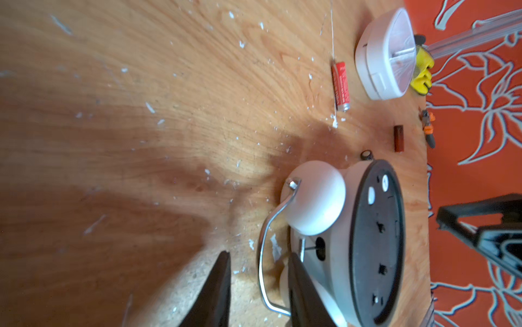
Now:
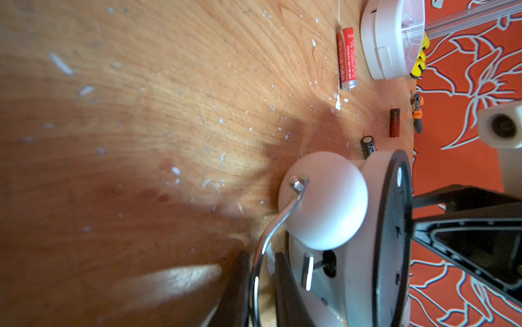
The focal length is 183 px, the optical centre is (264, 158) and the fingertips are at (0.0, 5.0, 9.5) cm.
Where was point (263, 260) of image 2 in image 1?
[268, 247]
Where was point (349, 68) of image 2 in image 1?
[342, 94]
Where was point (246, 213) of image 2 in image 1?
[255, 207]
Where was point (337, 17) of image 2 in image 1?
[332, 53]
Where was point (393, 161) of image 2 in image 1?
[366, 168]
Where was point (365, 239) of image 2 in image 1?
[344, 226]
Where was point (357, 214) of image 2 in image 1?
[336, 206]
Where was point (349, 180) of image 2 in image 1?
[330, 180]
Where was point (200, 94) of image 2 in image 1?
[223, 121]
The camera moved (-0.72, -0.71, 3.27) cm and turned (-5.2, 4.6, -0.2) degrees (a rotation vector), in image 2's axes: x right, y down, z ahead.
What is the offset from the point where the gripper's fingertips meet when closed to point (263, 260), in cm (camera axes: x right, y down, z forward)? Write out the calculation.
Same point in image 1: (268, 247)
Lens distortion: small
With the camera's turn undone = (268, 247) rotated by (5.2, -4.6, 0.2) degrees = (253, 227)
Parallax in y = 227 - 260 = -33 px
Pixels from centre = 227 - 158 = 69 px
Depth = (focal length * move down - pixels from centre * move ahead) / parallax = (183 * (-0.71) - 69 * 3.27) / (-33) = (-129.93 - 225.63) / (-33) = -355.56 / (-33) = 10.8 cm
Right of the camera ~ 0.0 cm
Down from the camera ~ 5.6 cm
From the fingertips = (right, down, depth) - fingertips = (0.0, 5.6, 10.8) - (0.0, 5.0, 9.5) = (0.0, 0.6, 1.3) cm
Between the fingers? maybe
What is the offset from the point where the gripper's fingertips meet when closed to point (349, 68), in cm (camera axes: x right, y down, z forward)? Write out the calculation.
Same point in image 1: (342, 94)
Lens distortion: small
With the camera's turn undone = (342, 94) rotated by (5.2, -4.6, 0.2) degrees = (328, 77)
Parallax in x = 328 - 349 = -21 px
Pixels from centre = 328 - 264 = 64 px
Depth = (focal length * move right - pixels from centre * move ahead) / parallax = (183 * (-0.72) - 64 * 3.27) / (-21) = (-131.76 - 209.28) / (-21) = -341.04 / (-21) = 16.2 cm
Right of the camera ~ 7.5 cm
Down from the camera ~ -7.4 cm
From the fingertips = (right, down, depth) - fingertips = (7.5, -7.4, 16.2) - (0.0, 5.0, 9.5) = (7.5, -12.4, 6.7) cm
Between the fingers? no
